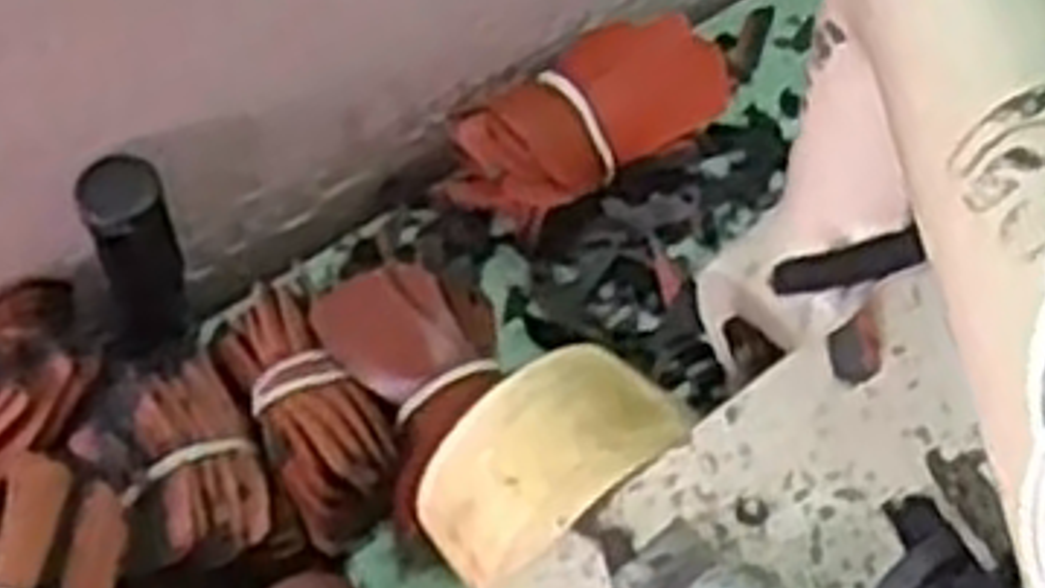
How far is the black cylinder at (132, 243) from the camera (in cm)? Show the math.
Endpoints: (105, 155), (166, 350)
True size ≈ 6.3 cm
Apparent size = √((166 − 105)² + (350 − 155)²) = 204 px
Focal length ≈ 1820 px
Depth = focal length × true size ÷ apparent size = 1820 × 6.3 ÷ 204 = 56.2 cm
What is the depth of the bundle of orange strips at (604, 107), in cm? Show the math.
Endpoints: (441, 194), (715, 44)
True size ≈ 10.5 cm
Apparent size = √((715 − 441)² + (194 − 44)²) = 312 px
Depth = focal length × true size ÷ apparent size = 1820 × 10.5 ÷ 312 = 61.2 cm
